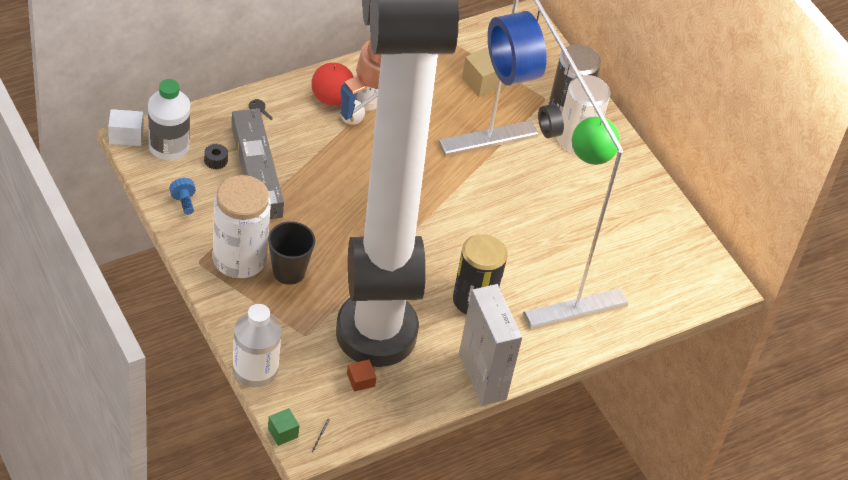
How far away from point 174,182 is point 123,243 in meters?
0.795

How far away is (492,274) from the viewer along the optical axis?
268.9 cm

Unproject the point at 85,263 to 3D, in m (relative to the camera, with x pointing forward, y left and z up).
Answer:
(2.211, 0.399, -0.028)

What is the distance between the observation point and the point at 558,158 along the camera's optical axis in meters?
2.986

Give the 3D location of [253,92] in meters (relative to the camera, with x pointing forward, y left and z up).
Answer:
(3.005, 0.273, 0.236)

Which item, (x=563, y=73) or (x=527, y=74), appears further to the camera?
(x=563, y=73)

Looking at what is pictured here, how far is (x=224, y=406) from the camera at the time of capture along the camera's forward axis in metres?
3.435

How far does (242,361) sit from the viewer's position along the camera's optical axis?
2.613m

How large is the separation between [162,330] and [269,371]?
93.4cm

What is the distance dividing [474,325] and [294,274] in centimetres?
29.4

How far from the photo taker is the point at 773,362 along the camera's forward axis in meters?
3.632

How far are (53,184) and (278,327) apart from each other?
44.7 centimetres

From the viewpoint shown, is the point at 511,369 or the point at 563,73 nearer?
the point at 511,369

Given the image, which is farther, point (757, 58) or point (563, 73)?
point (563, 73)

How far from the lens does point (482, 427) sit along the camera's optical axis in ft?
11.373

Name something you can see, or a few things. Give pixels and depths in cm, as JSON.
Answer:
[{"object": "jar", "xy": [241, 226], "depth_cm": 266.8}, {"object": "bottle", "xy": [256, 347], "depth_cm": 257.9}]

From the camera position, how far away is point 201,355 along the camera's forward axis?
3500 millimetres

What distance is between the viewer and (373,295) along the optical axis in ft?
8.464
